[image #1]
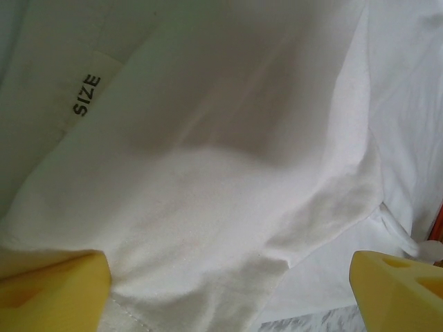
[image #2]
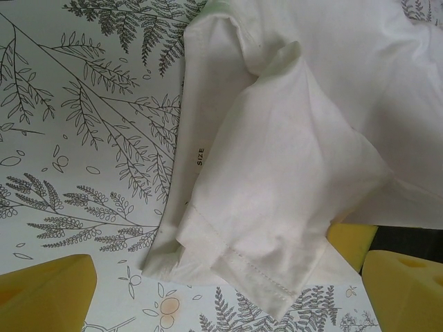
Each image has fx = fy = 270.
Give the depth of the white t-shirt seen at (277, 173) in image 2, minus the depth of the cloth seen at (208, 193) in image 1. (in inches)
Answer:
3.5 inches
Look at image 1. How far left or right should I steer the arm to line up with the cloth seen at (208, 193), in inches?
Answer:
left 0.3 inches
